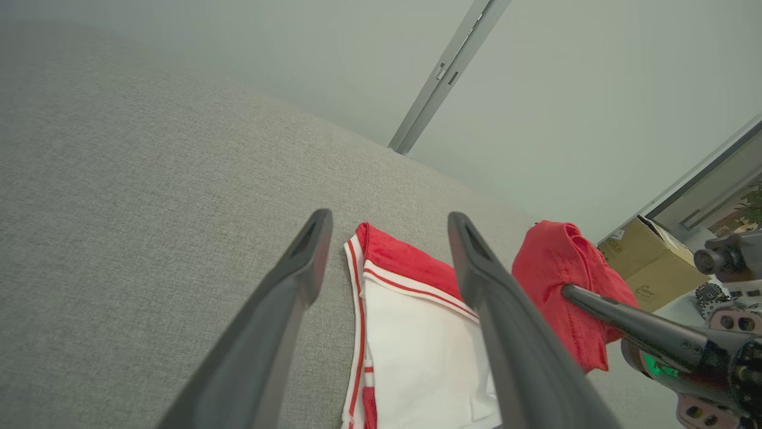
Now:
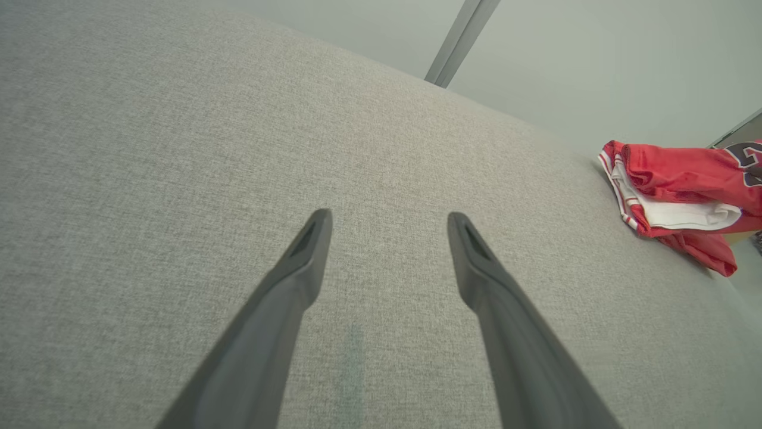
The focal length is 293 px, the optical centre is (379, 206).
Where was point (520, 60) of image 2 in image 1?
[467, 135]
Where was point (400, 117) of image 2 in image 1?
[357, 175]
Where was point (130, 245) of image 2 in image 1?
[135, 252]
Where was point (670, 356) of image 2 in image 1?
hidden
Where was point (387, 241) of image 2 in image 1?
[333, 267]
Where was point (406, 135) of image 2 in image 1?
[360, 189]
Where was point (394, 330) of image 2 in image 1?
[332, 334]
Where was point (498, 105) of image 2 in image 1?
[451, 170]
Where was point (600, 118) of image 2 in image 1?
[537, 186]
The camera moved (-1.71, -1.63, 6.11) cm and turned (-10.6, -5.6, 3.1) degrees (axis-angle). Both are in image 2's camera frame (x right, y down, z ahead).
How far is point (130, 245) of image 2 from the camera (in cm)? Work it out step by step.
Match in image 1: (135, 252)
Lens distortion: small
Without the rotation = (135, 252) rotated by (10.6, 5.6, -3.1) degrees = (184, 207)
Shift in x = 184 − 130 = 54 px
Pixels from centre = 184 − 379 = -195 px
Depth = (focal length × move right − pixels from centre × move ahead) ÷ shift = (293 × (-1.71) − (-195) × 6.11) ÷ 54 = (-501.03 − (-1191.45)) ÷ 54 = 690.42 ÷ 54 = 12.8 cm
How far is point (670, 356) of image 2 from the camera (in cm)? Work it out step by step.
Match in image 1: hidden, so can't triangulate
Estimated depth ≈ 23.4 cm
